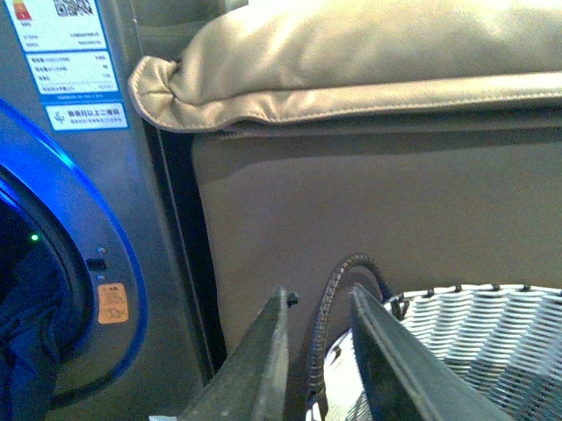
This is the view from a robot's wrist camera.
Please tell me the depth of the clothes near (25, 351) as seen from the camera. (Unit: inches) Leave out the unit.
16.0
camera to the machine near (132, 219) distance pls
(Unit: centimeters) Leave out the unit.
34.3
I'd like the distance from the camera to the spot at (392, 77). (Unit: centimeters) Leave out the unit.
28.1
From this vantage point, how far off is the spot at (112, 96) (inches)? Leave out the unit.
11.0
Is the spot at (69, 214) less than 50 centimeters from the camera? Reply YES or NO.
YES
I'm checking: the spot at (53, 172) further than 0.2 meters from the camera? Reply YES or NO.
YES
